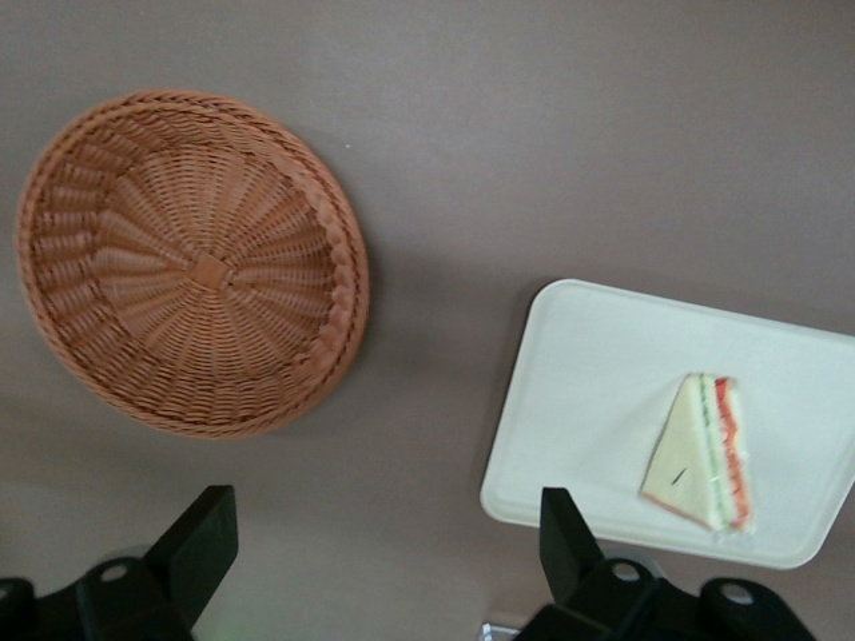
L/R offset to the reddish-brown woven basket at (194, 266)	left: 19.9 centimeters
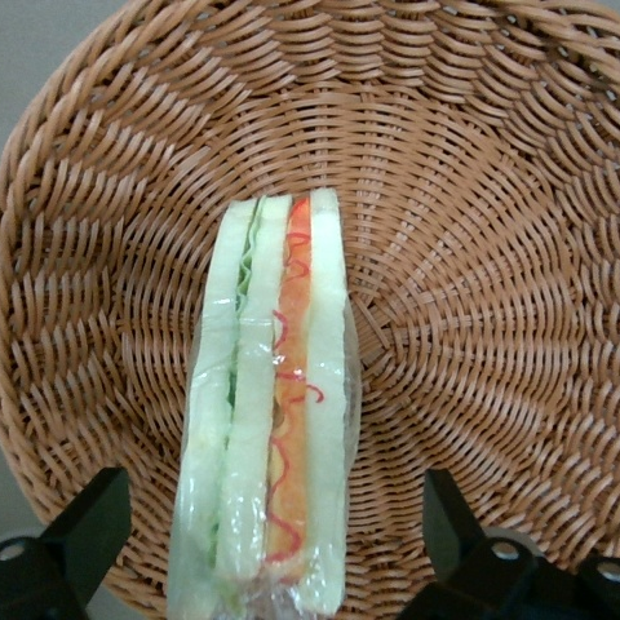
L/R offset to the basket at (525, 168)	right: 10.2 centimeters
